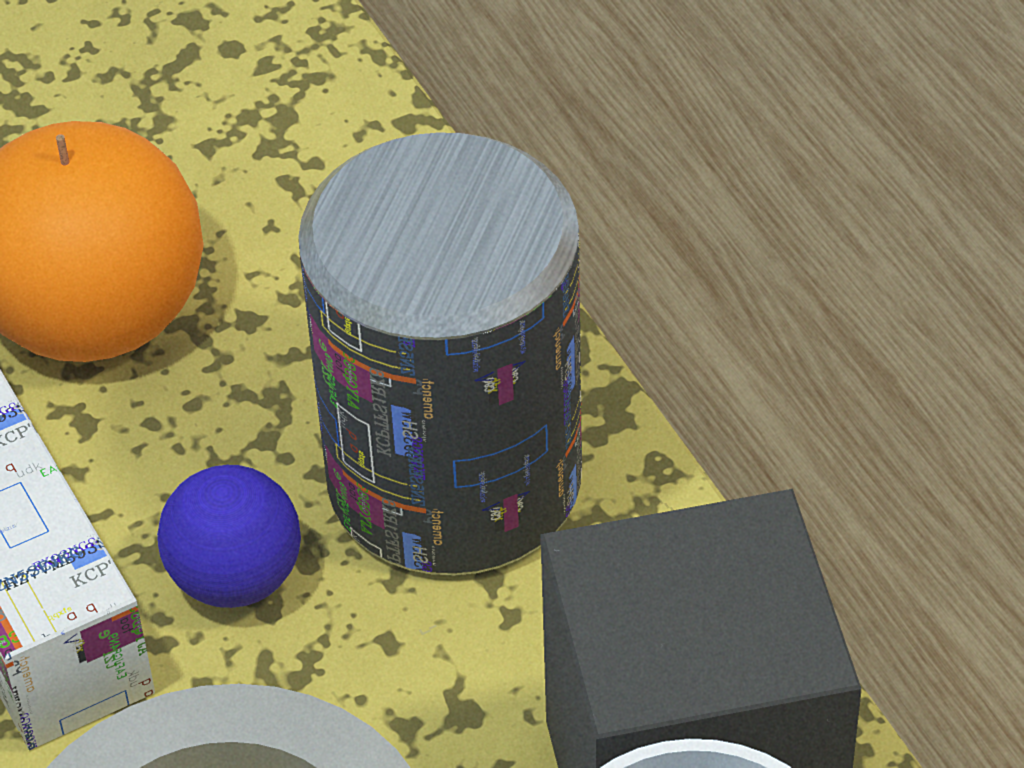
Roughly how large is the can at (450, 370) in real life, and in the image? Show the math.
Real span: about 12.6 cm
Edges: (429, 133), (469, 573)
Span in the image = sqrt((469 - 429)^2 + (573 - 133)^2) = 442 px
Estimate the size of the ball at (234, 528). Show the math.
Real span: about 3.9 cm
Edges: (186, 593), (271, 479)
Span in the image = sqrt((271 - 186)^2 + (593 - 479)^2) = 142 px
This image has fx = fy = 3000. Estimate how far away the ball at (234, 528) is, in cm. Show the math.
Depth = focal length * real span / span in the image = 3000 * 3.9 / 142 = 82.4 cm
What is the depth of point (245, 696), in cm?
79.6
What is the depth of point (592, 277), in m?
1.80
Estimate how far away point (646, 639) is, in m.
0.73
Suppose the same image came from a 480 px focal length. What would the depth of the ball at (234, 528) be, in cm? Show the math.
Depth = focal length * real span / span in the image = 480 * 3.9 / 142 = 13.2 cm
